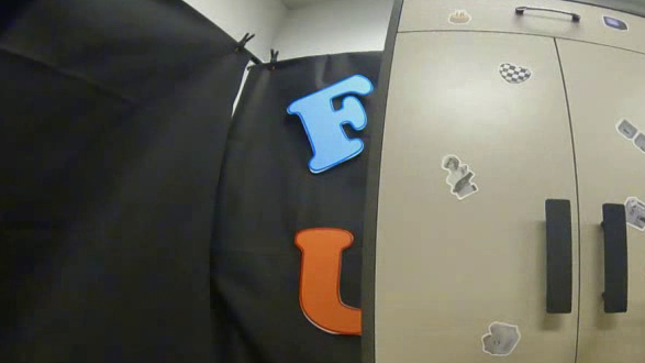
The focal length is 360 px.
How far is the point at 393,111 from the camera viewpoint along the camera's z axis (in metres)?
0.44

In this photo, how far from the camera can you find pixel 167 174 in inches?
31.64

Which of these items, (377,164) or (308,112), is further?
(308,112)

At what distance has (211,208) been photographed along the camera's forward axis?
0.92 meters

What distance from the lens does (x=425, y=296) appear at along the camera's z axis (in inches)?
13.68

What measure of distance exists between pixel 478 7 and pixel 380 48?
0.66 m

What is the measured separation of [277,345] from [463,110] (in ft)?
2.54

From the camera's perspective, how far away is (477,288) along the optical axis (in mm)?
331

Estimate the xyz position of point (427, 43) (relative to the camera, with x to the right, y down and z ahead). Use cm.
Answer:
(12.9, -23.7, 47.0)

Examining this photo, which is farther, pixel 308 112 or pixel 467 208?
pixel 308 112

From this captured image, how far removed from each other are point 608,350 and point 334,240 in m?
0.68

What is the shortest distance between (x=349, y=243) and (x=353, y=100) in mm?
468

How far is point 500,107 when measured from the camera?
0.40m

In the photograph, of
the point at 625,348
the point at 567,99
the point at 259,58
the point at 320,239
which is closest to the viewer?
the point at 625,348

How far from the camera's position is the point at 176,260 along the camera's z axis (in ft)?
2.57

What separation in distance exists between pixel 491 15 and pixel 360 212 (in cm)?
59.8

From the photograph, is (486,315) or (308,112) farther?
(308,112)

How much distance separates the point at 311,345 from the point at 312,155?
569 millimetres

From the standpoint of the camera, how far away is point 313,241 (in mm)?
885

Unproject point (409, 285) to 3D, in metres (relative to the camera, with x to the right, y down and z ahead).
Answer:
(0.093, 0.128, 0.357)

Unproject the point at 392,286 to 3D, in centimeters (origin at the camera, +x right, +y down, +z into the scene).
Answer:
(7.5, 13.0, 36.3)

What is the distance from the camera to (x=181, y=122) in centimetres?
85.5

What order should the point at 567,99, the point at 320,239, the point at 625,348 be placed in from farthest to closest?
the point at 320,239
the point at 567,99
the point at 625,348
